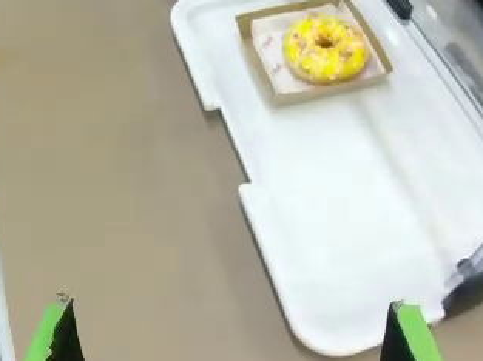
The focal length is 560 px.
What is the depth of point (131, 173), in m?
0.564
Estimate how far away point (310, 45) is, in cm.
60.1
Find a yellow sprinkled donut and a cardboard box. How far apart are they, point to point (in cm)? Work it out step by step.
Yellow sprinkled donut: pixel (324, 48), depth ≈ 61.9 cm
Cardboard box: pixel (380, 67), depth ≈ 60.1 cm
Difference across the image ≈ 6.4 cm
Depth difference = 61.9 - 60.1 = 1.8 cm
Distance = √(difference across the image² + depth difference²) = √(6.4² + 1.8²) = 6.6 cm
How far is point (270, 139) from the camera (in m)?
0.572
